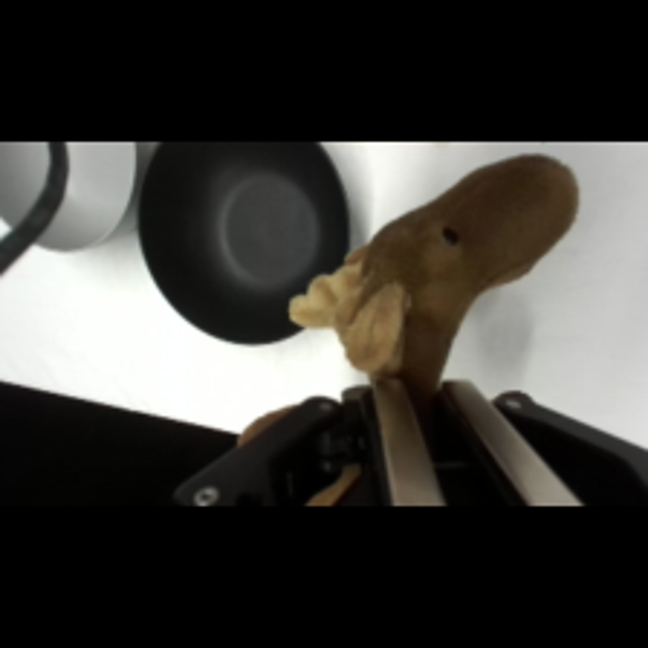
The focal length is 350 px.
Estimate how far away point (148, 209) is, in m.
0.277
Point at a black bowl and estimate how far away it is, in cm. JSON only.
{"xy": [229, 232], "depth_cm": 32.2}
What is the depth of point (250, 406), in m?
0.368
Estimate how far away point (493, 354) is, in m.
0.295
